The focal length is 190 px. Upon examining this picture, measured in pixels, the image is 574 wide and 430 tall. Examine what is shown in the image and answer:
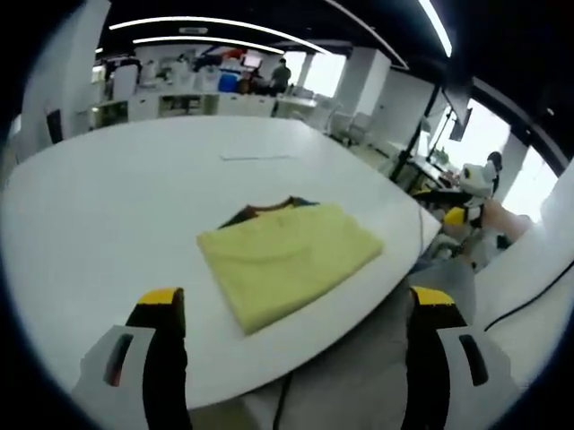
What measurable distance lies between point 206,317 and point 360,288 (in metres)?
0.275

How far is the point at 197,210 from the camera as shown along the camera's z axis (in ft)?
1.208

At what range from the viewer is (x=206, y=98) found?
2.384 meters

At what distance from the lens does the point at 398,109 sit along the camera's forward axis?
383.1 cm

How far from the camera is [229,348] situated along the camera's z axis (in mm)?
191

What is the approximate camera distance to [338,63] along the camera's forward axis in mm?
4288

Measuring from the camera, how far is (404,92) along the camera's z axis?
3.575 metres

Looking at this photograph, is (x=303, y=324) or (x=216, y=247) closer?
(x=303, y=324)

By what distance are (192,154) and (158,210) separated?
0.287m

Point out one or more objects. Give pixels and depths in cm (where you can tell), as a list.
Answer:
- thin pale strip (256, 158): 63.7 cm
- white table (134, 197): 33.2 cm
- yellow garment (289, 260): 33.7 cm
- black cable (529, 301)

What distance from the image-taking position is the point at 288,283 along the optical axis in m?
0.300

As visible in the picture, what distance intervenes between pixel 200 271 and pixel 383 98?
17.995 feet

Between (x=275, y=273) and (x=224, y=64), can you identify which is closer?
(x=275, y=273)

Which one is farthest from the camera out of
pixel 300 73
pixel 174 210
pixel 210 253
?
pixel 300 73

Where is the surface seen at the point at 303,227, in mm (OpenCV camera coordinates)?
(19, 37, 410)

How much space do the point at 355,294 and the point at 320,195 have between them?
0.309 m

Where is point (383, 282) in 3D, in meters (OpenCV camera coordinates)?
(0.187, 0.152, 0.351)

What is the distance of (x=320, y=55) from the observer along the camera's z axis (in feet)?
15.072
